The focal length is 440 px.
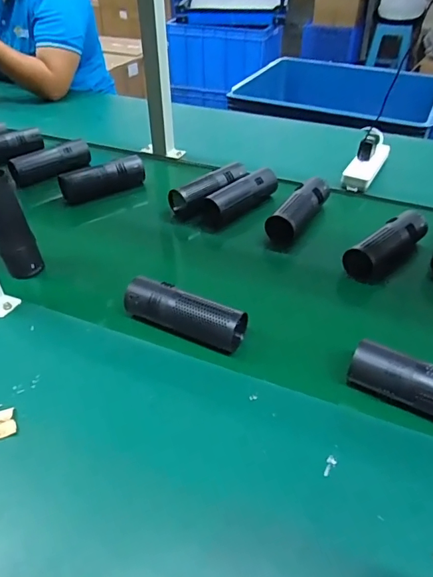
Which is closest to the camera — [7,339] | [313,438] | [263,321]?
[313,438]

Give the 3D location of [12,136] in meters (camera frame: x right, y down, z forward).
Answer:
(-0.464, -0.347, 1.010)

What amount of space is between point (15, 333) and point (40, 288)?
6.17 inches

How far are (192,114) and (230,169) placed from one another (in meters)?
0.70

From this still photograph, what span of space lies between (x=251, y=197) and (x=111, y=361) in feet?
1.50

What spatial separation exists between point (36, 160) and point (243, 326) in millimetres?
622

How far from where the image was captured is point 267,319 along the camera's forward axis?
0.81 metres

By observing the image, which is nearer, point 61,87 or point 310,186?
point 310,186

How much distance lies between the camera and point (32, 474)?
0.45 meters

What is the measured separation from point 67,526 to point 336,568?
0.809ft

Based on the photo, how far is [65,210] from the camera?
88.1cm

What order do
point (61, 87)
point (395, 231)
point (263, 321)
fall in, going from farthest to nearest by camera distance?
point (61, 87)
point (263, 321)
point (395, 231)

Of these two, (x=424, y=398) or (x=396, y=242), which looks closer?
(x=424, y=398)

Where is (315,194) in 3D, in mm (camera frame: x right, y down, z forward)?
(185, -175, 824)

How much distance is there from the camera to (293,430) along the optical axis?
1.588ft

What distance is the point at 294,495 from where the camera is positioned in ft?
1.44

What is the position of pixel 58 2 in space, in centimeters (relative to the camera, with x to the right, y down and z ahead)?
(-46.4, -84.1, 130.2)

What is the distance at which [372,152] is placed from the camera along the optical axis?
96.5cm

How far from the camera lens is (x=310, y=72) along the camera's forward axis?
182.3 cm

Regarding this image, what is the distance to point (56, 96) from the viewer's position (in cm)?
136.8

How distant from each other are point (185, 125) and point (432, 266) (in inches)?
40.31

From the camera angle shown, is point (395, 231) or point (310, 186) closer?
point (395, 231)

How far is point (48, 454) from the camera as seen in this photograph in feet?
1.51
